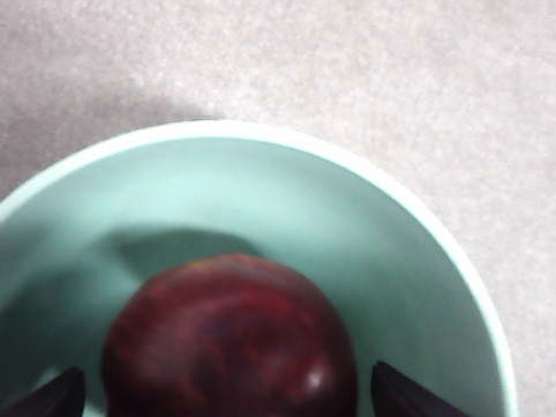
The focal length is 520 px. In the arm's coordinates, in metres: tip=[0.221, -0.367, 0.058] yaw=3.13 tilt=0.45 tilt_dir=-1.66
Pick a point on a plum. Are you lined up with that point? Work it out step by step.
Plum: at (232, 389)
Spot straight below the gripper: (234, 379)
Offset right in the image ≈ -0.002 m
Offset up in the image ≈ 0.002 m
Image right, in the arm's axes = (cos(yaw), sin(yaw)) = (cos(3.13), sin(3.13)) = (-1.000, 0.012)
Image up, in the arm's axes = (-sin(yaw), cos(yaw)) = (-0.012, -1.000)
Move = offset right × image right + offset up × image up = -0.002 × (-1.000, 0.012) + 0.002 × (-0.012, -1.000) = (0.002, -0.002) m
Target = tip + move = (0.221, -0.367) + (0.002, -0.002) = (0.223, -0.369) m
Length of the move = √(0.002² + (-0.002)²) = 0.003 m
Lined up (within 0.02 m)? 0.003 < 0.02, so yes
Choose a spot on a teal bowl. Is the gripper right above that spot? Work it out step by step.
Teal bowl: at (4, 241)
Spot straight below the gripper: (234, 379)
Offset right in the image ≈ -0.046 m
Offset up in the image ≈ 0.030 m
Image right, in the arm's axes = (cos(yaw), sin(yaw)) = (cos(3.13), sin(3.13)) = (-1.000, 0.012)
Image up, in the arm's axes = (-sin(yaw), cos(yaw)) = (-0.012, -1.000)
Move = offset right × image right + offset up × image up = -0.046 × (-1.000, 0.012) + 0.030 × (-0.012, -1.000) = (0.046, -0.031) m
Target = tip + move = (0.221, -0.367) + (0.046, -0.031) = (0.267, -0.398) m
Length of the move = √(0.046² + (-0.031)²) = 0.055 m
Lined up (within 0.02 m)? 0.055 ≥ 0.02, so no
